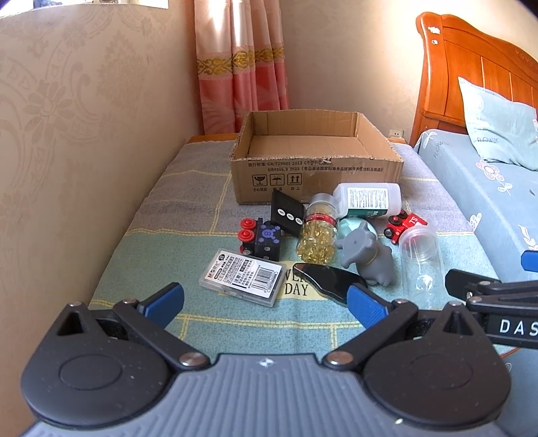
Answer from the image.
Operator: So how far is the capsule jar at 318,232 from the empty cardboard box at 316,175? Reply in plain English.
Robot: Somewhere around 3.9 in.
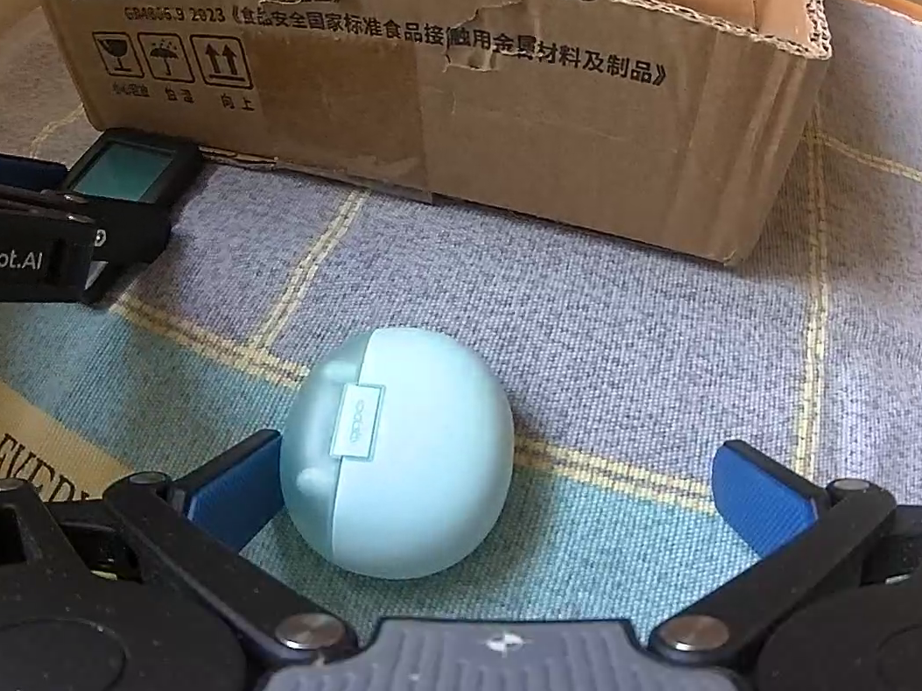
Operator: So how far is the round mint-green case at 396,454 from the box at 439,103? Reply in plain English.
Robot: Somewhere around 3.5 in.
